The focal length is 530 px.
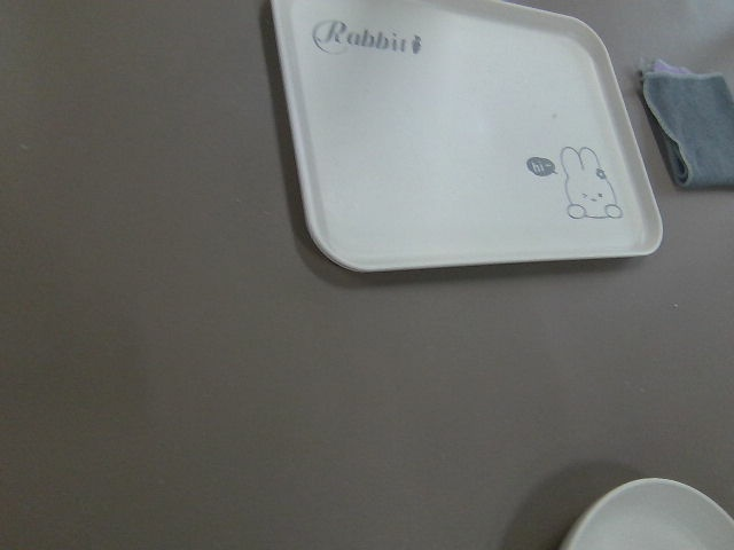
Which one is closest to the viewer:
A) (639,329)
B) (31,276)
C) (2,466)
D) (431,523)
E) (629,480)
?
(2,466)

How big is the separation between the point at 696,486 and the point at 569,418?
12.4 cm

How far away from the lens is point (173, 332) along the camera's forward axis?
10.96 inches

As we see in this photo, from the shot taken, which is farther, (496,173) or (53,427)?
(496,173)

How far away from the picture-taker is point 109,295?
271 mm

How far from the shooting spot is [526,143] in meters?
0.421

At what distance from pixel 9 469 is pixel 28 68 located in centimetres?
20.6

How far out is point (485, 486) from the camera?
324 millimetres

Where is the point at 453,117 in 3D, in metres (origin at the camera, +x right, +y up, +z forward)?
(0.064, 0.120, 0.398)

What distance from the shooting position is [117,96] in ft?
0.989

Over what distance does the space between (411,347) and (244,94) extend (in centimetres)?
18.9

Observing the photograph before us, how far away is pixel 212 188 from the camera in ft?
1.013

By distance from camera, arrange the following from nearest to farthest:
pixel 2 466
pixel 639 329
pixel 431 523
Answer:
1. pixel 2 466
2. pixel 431 523
3. pixel 639 329

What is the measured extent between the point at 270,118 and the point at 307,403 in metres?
0.178

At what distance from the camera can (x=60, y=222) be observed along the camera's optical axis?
272 mm

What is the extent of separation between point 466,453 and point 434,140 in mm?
214

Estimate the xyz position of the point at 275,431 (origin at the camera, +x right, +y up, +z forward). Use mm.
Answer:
(-49, -82, 285)

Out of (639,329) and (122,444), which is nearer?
(122,444)

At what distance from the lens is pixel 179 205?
29.9cm

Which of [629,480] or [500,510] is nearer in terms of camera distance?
[500,510]

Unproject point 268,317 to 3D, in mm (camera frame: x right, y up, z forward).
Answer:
(-56, -23, 301)

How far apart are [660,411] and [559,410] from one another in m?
0.096

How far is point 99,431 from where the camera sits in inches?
9.96
